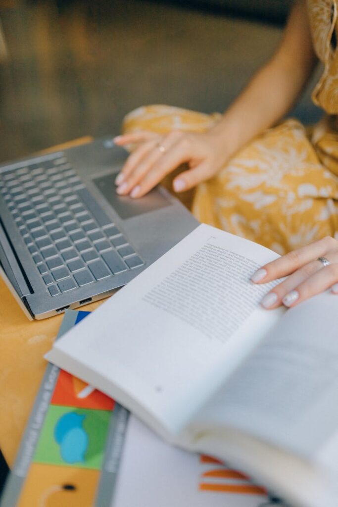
**Work out which of the book page @ x=174, y=328 and the laptop trackpad is closer to the camera.**
the book page

**what's the real distance the laptop trackpad @ x=126, y=202 to the book page @ x=174, y=328
Round it.**
22 centimeters

